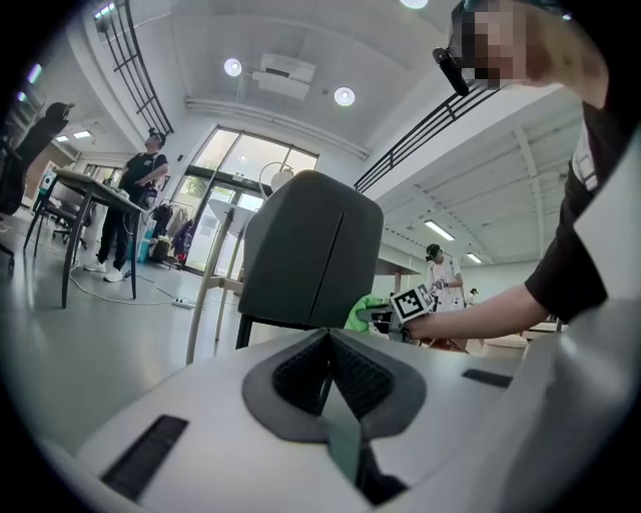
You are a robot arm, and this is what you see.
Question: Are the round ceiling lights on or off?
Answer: Switched on

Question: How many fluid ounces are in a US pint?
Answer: There are 16 US fluid ounces in a US pint.

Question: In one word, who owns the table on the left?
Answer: Unknown

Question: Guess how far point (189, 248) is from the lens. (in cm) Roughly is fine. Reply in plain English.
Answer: Approximately 287 cm.

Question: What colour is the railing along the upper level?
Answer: The railing is black.

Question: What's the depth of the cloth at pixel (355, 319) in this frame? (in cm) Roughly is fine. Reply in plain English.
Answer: Estimated at 42 cm.

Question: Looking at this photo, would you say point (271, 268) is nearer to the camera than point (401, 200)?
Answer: yes

